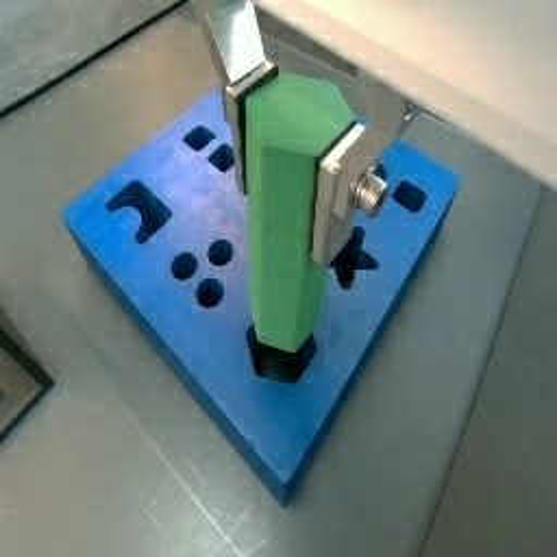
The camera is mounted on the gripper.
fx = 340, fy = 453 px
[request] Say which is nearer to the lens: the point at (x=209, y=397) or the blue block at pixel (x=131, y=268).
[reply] The nearer one is the point at (x=209, y=397).
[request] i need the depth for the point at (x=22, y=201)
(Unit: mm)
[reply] About 344 mm.
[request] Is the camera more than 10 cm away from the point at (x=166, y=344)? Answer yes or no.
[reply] yes
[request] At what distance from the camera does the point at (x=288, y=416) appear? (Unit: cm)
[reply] 19.2 cm.
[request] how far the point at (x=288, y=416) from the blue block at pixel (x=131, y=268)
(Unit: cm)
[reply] About 13.5 cm apart.
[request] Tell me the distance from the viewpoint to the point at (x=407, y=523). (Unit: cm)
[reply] About 20.9 cm from the camera.
